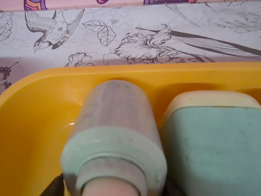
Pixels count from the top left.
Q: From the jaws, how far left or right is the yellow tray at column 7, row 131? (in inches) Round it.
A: 3 in left
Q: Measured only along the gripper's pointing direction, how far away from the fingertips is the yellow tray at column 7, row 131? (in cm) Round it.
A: 3 cm
